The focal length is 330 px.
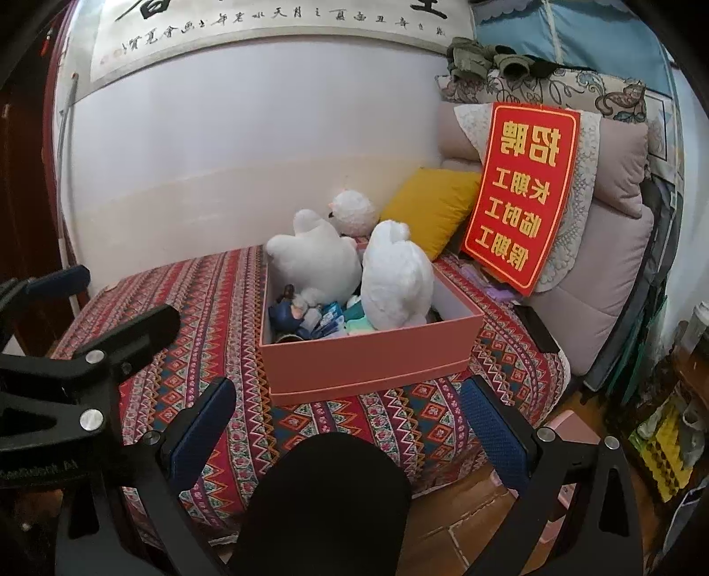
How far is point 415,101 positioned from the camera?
95.9cm

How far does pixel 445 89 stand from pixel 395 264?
36.59 inches

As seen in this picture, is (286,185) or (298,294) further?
(286,185)

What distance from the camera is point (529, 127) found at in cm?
55.2

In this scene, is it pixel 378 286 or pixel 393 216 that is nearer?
pixel 378 286

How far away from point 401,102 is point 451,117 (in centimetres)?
23.7

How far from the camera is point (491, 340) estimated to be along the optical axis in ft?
2.024

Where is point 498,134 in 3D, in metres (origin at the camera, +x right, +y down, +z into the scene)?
(0.421, -0.498, 0.657)

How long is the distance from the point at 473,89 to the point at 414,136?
357 millimetres

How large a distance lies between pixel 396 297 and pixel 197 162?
3.015ft

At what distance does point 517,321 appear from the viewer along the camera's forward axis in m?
0.674

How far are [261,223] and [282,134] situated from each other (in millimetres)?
356

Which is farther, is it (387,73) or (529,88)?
(387,73)

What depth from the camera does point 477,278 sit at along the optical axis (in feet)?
2.744

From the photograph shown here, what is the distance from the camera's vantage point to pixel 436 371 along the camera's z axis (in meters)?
0.522

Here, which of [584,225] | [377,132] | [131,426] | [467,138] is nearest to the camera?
[131,426]

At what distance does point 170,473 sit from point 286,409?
0.439m

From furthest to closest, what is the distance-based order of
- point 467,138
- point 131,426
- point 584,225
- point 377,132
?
point 377,132
point 467,138
point 584,225
point 131,426

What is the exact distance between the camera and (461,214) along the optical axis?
2.838 ft

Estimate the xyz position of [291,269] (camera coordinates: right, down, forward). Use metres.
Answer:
(-0.133, -0.070, 0.582)

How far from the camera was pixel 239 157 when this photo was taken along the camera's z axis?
900mm

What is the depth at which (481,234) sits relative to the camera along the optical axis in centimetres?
81.6

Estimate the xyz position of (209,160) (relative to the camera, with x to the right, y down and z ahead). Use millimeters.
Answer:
(-543, -534, 869)
